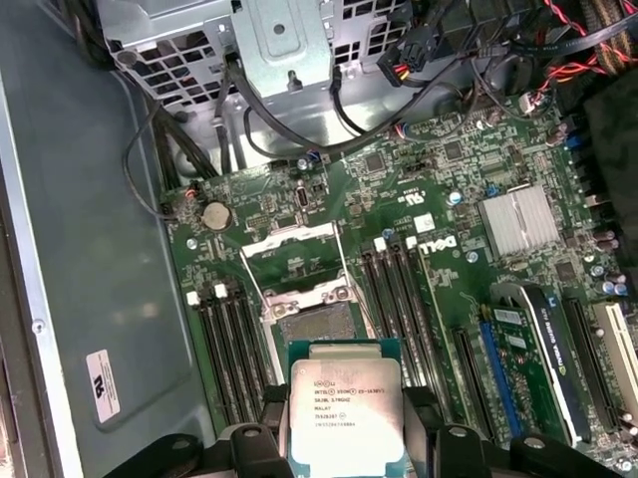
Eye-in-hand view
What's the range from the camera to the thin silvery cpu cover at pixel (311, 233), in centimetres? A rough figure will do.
It's about 29 cm away.
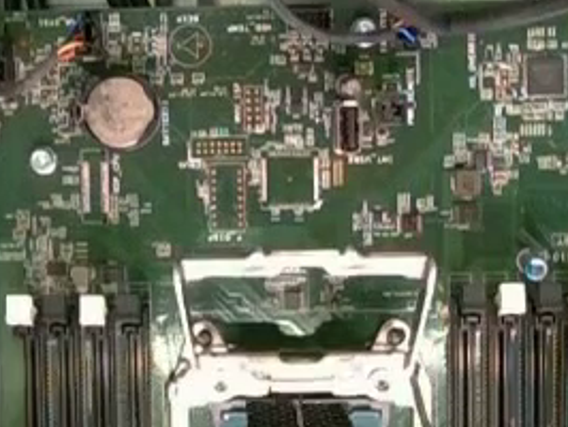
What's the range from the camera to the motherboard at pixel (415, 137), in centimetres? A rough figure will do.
It's about 25 cm away.
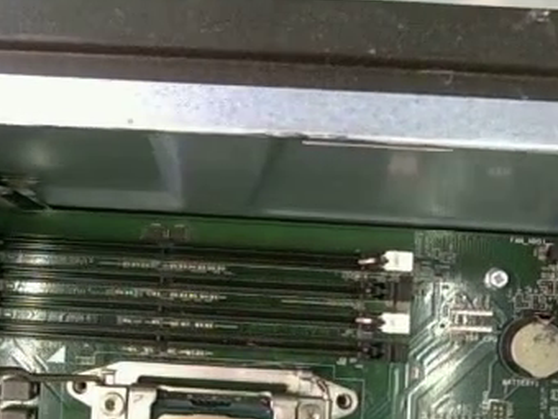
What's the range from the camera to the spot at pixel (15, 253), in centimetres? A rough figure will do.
It's about 22 cm away.
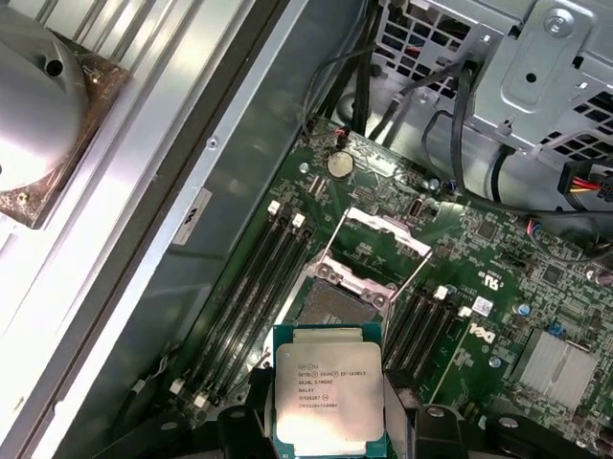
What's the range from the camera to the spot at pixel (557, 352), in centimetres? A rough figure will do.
It's about 27 cm away.
